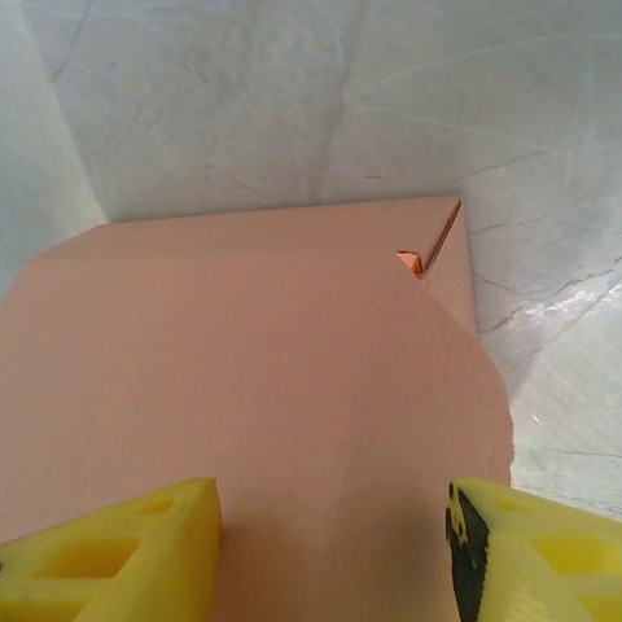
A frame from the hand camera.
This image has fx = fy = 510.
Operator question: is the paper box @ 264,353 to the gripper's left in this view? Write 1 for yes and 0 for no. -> 1
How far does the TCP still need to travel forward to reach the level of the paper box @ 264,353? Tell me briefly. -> To be level with the paper box @ 264,353, the gripper must still advance 1.3 inches.
